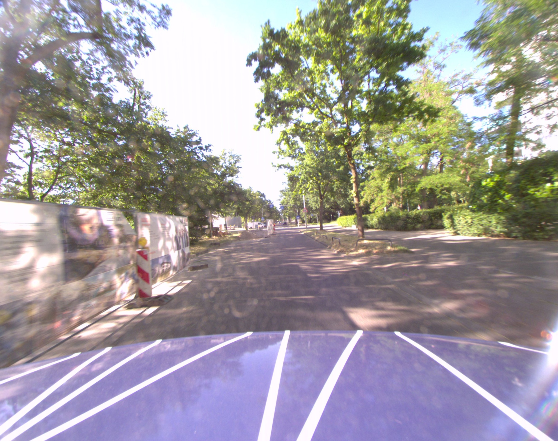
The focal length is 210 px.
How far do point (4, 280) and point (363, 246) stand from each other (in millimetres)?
10341

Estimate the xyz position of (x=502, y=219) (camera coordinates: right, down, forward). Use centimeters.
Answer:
(880, -3, 804)

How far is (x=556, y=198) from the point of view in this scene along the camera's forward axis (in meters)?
6.81

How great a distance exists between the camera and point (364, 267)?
23.8 feet

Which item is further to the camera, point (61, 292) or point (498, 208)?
point (498, 208)

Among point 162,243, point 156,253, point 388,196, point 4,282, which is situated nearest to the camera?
point 4,282

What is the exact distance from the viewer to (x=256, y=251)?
1281 centimetres

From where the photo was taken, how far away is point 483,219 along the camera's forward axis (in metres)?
8.87

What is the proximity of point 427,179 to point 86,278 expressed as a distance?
2243 centimetres

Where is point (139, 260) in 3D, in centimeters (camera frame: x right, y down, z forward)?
(-290, 84, 459)

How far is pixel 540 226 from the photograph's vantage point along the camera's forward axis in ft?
22.5

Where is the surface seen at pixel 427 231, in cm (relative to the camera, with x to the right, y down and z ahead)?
(1084, 76, 1506)

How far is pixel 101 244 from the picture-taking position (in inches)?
147

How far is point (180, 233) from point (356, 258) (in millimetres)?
6794

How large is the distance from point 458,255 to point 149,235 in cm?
965

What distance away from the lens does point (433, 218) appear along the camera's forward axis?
14538 millimetres

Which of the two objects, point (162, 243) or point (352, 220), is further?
point (352, 220)

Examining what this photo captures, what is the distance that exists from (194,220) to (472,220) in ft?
56.7

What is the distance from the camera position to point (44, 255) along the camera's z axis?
2.78m

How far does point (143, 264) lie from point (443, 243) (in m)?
11.6

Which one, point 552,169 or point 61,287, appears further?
point 552,169

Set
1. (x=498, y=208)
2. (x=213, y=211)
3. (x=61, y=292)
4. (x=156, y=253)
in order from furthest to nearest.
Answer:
(x=213, y=211) → (x=498, y=208) → (x=156, y=253) → (x=61, y=292)

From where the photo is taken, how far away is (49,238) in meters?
2.87
